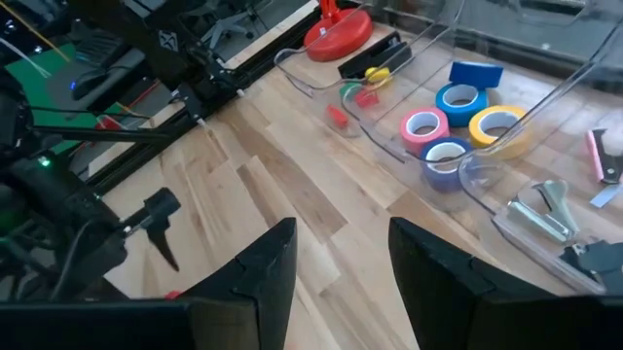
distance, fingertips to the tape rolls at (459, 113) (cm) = 34.5
